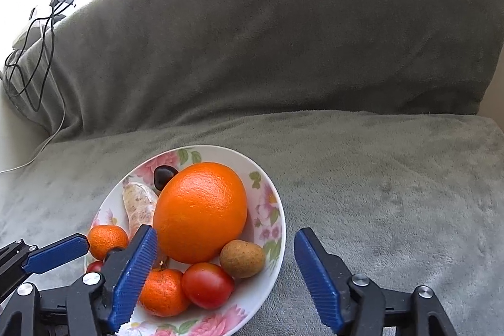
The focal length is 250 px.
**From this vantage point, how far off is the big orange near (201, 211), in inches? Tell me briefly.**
Roughly 5.8 in.

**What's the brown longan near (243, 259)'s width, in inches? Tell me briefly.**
Around 1.1 in across.

